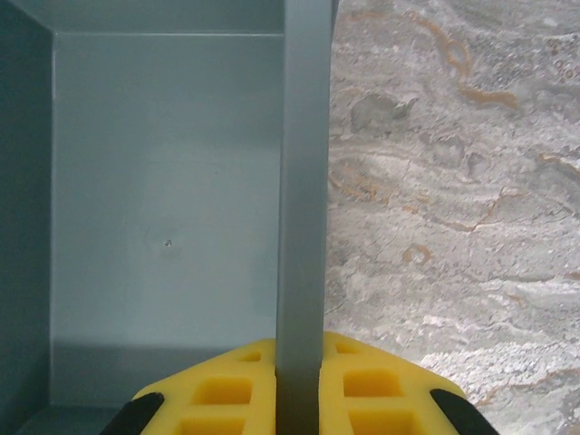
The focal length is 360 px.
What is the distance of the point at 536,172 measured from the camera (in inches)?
7.28

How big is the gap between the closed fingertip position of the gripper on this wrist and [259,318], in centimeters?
9.9

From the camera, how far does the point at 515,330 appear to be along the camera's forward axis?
18.7 centimetres

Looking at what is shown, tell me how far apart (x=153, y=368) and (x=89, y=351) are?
3.7 centimetres

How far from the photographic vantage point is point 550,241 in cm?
18.5

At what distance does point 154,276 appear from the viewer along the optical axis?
7.47 inches

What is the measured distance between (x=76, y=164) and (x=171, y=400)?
6.67 inches

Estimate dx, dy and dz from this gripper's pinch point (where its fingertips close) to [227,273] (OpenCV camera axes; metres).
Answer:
(-0.035, -0.006, 0.096)

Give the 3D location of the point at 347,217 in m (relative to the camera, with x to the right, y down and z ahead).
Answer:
(0.030, 0.000, 0.188)

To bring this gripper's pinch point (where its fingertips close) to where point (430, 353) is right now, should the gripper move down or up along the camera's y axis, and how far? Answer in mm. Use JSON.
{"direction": "down", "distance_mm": 37}

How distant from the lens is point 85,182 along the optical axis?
0.19m

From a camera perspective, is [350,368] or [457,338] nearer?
[350,368]

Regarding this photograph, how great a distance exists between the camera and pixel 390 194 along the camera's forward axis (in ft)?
0.61

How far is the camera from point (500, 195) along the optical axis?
18.6 centimetres

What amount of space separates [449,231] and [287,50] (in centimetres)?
14.9

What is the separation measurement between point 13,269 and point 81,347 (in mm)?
55

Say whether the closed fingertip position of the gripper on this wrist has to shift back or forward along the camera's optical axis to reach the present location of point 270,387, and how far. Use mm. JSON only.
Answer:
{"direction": "back", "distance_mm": 28}

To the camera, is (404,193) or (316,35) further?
(404,193)

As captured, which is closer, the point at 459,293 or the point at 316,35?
the point at 316,35

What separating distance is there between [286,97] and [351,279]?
13.5cm

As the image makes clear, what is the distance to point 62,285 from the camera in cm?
19.0

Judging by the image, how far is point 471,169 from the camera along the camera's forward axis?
7.31 inches

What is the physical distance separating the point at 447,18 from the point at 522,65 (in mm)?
47

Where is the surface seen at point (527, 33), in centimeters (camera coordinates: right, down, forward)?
(12.4, -9.6, 18.3)

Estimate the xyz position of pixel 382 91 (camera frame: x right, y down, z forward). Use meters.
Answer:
(0.048, -0.067, 0.186)
